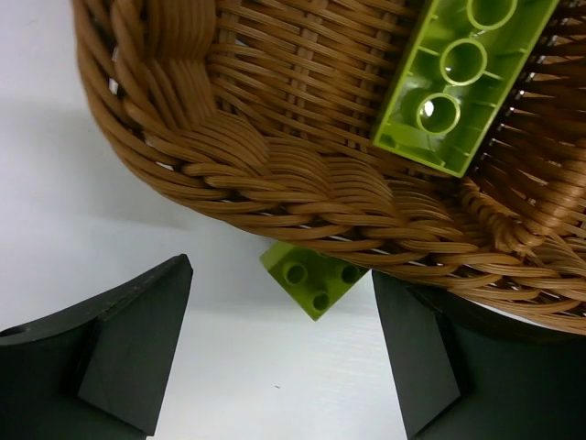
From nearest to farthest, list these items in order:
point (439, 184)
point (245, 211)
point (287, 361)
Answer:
1. point (245, 211)
2. point (439, 184)
3. point (287, 361)

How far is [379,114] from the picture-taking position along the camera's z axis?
135 mm

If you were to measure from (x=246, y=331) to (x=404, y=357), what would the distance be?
0.329 ft

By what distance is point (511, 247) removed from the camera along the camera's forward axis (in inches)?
4.07

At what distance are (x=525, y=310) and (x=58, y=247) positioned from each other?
0.649 ft

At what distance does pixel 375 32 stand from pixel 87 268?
0.169 meters

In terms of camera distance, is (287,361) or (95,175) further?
(287,361)

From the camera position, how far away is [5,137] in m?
0.153

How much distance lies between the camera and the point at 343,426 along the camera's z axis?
0.713ft

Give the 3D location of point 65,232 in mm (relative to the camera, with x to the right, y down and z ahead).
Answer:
(-111, 6, 171)

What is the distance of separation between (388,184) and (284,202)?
5.7 cm

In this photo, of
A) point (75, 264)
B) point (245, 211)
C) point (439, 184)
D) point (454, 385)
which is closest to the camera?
point (454, 385)

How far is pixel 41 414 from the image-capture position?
0.065 m

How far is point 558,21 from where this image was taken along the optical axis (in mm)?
115

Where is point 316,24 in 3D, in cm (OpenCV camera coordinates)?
(0.7, -7.0, 12.7)

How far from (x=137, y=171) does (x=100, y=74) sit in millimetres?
25

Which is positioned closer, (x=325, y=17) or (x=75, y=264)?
(x=325, y=17)

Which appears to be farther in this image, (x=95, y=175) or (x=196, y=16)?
(x=95, y=175)

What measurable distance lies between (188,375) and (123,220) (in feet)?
0.323

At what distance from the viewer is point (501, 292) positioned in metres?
0.105

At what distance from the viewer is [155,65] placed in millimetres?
95

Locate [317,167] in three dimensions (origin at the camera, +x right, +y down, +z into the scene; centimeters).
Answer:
(0.7, -1.8, 11.8)

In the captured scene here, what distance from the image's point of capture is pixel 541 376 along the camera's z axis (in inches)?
2.01
